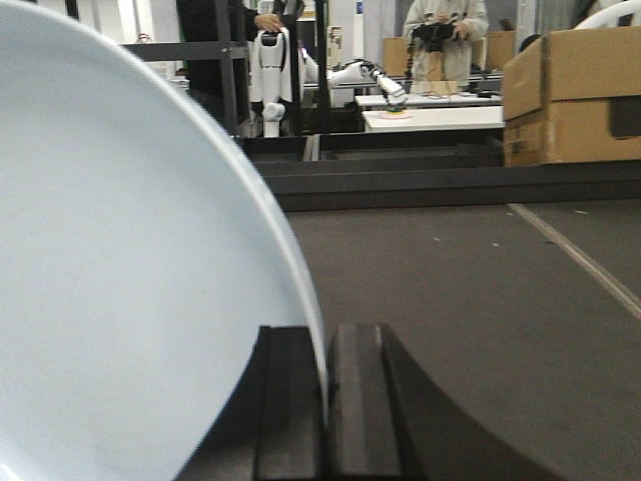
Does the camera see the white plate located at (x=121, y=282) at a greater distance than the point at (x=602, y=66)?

no

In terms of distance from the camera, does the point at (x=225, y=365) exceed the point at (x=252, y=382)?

yes

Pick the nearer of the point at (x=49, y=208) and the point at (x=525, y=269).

The point at (x=49, y=208) is closer.

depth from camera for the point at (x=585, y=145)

It's 105.0 cm away.

